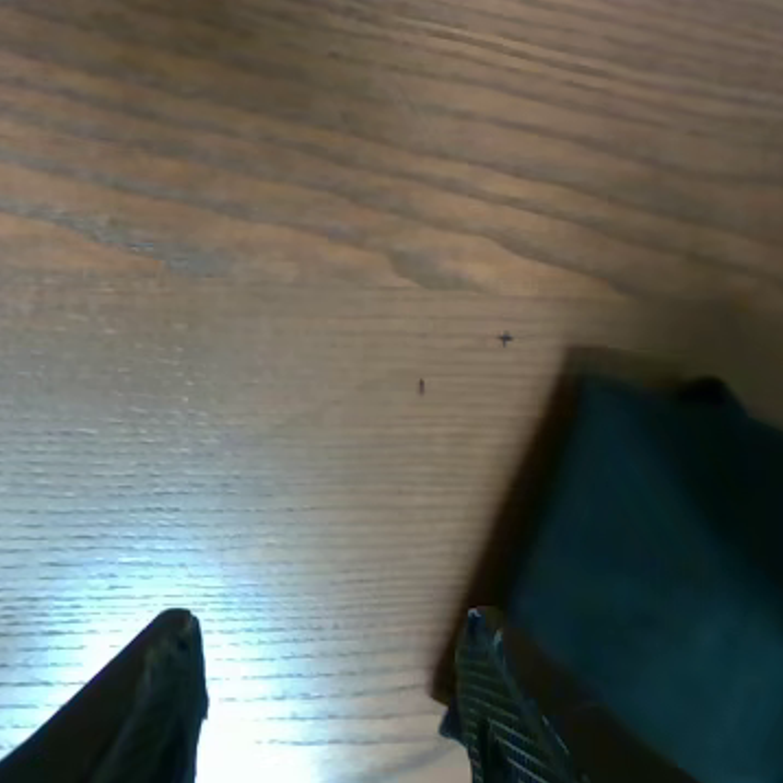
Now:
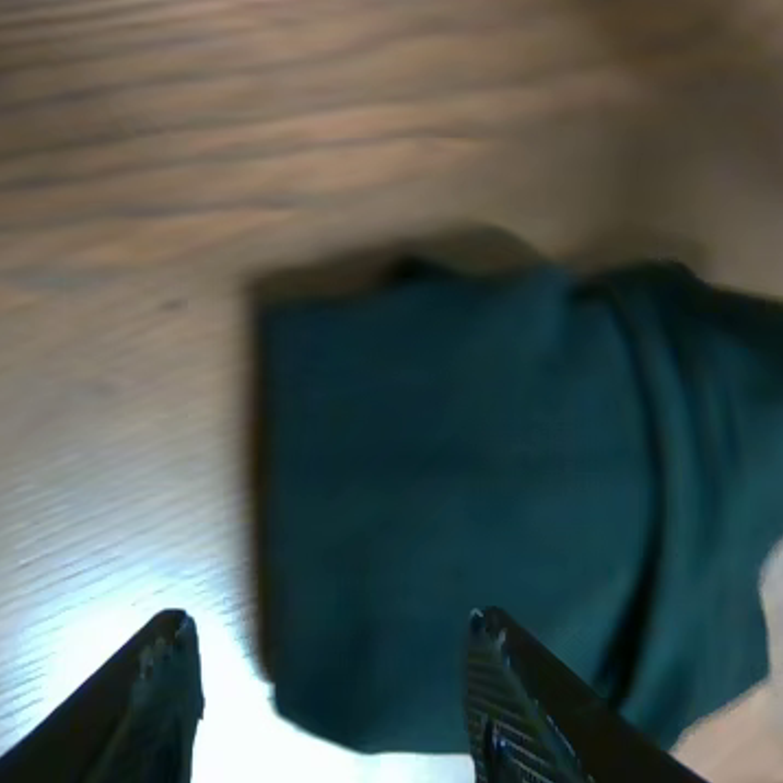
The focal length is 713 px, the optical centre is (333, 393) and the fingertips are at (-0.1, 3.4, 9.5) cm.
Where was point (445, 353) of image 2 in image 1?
[734, 483]
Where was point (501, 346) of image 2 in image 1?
out of view
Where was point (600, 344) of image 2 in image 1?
out of view
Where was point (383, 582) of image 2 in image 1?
[615, 666]
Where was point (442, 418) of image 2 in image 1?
[713, 539]
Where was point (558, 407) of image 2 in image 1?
out of view
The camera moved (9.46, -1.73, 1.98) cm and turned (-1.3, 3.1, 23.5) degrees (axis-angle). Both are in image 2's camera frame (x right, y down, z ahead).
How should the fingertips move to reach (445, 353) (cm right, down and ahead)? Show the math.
Match in image 1: (734, 483)
Lens distortion: small
With the camera's turn undone = (734, 483) rotated by (1.3, -3.1, -23.5) degrees = (685, 310)
Shift in x = 685 - 445 = 240 px
Pixels from centre = 685 - 333 = 352 px
Depth = (focal length * move right - pixels from centre * move ahead) / shift = (713 * 9.46 - 352 * 1.98) / 240 = (6744.98 - 696.96) / 240 = 6048.02 / 240 = 25.2 cm
Right of the camera = (x - centre x) * depth / focal length = (445 - 333) * 25.2 / 713 = 4.0 cm
Down from the camera = (y - centre y) * depth / focal length = (353 - 393) * 25.2 / 713 = -1.4 cm
From the fingertips = (right, down, depth) - fingertips = (4.0, -1.4, 25.2) - (-0.1, 3.4, 9.5) = (4.1, -4.8, 15.7) cm
Between the fingers? no
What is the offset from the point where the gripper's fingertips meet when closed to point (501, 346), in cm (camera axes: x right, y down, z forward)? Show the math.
Match in image 1: out of view, so can't triangulate
Depth by eye: about 25.2 cm
Right of the camera = (x - centre x) * depth / focal length = (501 - 333) * 25.2 / 713 = 5.9 cm
Down from the camera = (y - centre y) * depth / focal length = (346 - 393) * 25.2 / 713 = -1.7 cm
From the fingertips = (right, down, depth) - fingertips = (5.9, -1.7, 25.2) - (-0.1, 3.4, 9.5) = (6.0, -5.1, 15.7) cm
Between the fingers? no
